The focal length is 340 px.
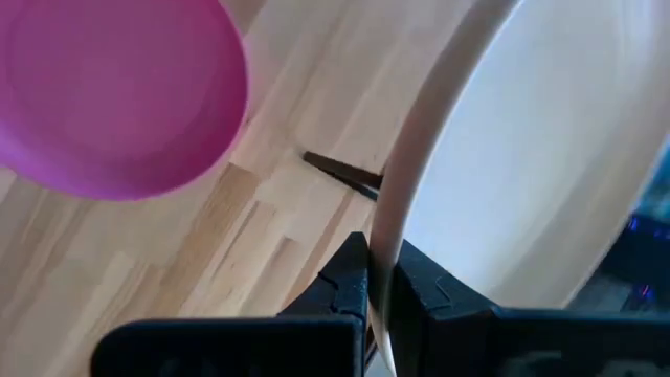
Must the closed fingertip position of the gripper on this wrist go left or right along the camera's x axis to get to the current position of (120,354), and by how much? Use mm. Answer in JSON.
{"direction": "left", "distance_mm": 34}

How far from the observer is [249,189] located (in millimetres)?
347

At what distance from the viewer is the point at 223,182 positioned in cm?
33.3

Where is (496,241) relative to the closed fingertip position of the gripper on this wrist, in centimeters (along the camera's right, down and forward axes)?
(6.5, 0.7, 5.5)

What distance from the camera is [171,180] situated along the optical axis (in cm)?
29.1

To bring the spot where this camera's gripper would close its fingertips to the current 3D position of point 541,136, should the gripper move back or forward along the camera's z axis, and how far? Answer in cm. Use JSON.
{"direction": "forward", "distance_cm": 4.5}

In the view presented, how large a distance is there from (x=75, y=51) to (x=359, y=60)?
251mm

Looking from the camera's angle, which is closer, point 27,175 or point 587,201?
point 587,201

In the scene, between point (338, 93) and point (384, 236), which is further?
point (338, 93)

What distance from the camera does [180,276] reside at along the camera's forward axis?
0.337m

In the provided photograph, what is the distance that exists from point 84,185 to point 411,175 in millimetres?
284

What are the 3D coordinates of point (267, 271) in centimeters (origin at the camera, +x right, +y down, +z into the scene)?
(-8.3, 9.2, 38.0)

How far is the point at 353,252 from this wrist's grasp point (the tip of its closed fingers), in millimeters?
23

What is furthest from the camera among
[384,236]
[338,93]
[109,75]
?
[338,93]

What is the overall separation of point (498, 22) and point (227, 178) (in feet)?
0.983

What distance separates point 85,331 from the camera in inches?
12.14

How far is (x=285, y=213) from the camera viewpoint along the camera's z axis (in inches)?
14.65

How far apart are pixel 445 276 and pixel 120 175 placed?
29.3 centimetres

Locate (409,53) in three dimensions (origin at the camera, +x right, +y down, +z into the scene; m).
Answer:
(0.080, -0.158, 0.395)

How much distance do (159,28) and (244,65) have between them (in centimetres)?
7.1

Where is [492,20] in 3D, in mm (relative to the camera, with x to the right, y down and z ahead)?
(33, -37, 75)

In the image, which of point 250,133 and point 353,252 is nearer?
point 353,252

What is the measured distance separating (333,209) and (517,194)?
0.256 meters

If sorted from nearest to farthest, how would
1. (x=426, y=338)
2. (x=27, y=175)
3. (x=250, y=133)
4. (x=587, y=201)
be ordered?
(x=426, y=338) < (x=587, y=201) < (x=27, y=175) < (x=250, y=133)

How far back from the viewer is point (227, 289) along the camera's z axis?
36.3 cm

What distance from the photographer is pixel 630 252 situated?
7.389 ft

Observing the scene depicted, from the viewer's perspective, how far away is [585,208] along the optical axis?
0.197 m
